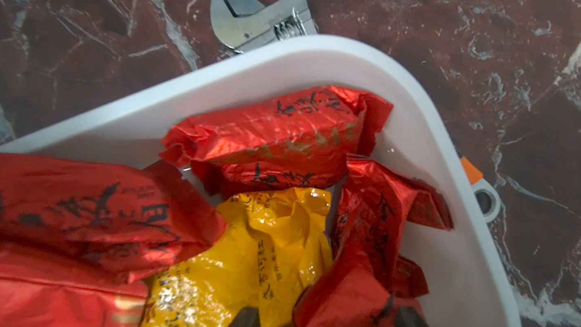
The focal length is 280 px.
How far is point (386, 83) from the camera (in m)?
0.111
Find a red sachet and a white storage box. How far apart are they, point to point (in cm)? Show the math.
Red sachet: at (280, 143), depth ≈ 11.1 cm
White storage box: at (470, 311), depth ≈ 11.8 cm
Offset across the image ≈ 10.5 cm
Depth offset = 11.8 - 11.1 = 0.7 cm
Distance = sqrt(offset across the image^2 + depth offset^2) = sqrt(10.5^2 + 0.7^2) = 10.5 cm
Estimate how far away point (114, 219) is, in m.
0.096
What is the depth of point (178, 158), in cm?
11.5
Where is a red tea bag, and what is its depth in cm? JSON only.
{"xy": [129, 220], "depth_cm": 9.8}
